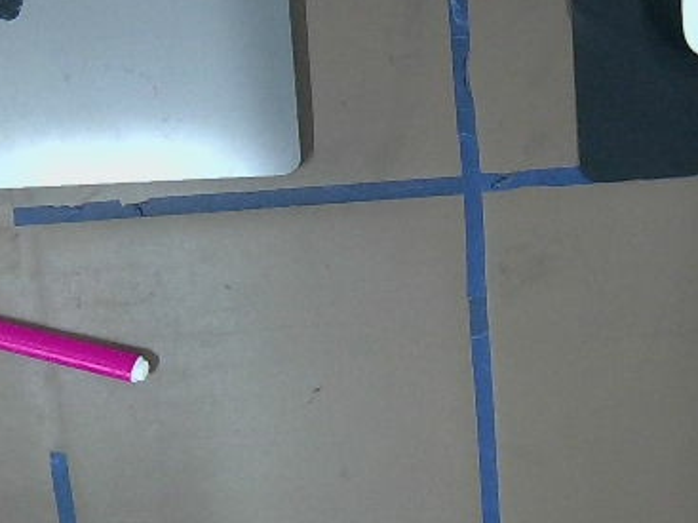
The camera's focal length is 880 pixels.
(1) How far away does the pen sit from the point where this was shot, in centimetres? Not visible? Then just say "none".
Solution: 50.6 cm
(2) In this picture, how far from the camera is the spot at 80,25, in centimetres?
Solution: 47.2 cm
